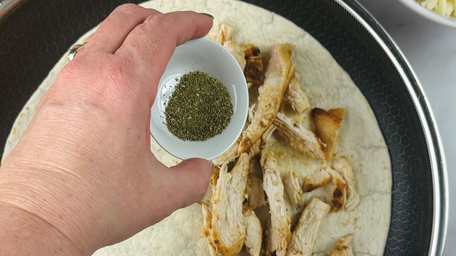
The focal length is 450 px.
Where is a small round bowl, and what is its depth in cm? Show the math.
Pixel: (214, 68)
Edge pixels: (190, 157), (212, 40)
Size in pixels = √((212 − 190)² + (157 − 40)²) = 119 px
Actual size ≈ 6.7 cm
Distance = focal length × actual size ÷ size in pixels = 450 × 6.7 ÷ 119 = 25.3 cm
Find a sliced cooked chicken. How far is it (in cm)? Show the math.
Pixel: (269, 94)
Edge pixels: (244, 151), (289, 45)
Size in pixels = √((289 − 244)² + (151 − 45)²) = 115 px
Actual size ≈ 6.7 cm
Distance = focal length × actual size ÷ size in pixels = 450 × 6.7 ÷ 115 = 26.2 cm
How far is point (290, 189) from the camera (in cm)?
26.6
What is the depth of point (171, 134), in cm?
24.9
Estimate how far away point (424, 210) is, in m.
0.258
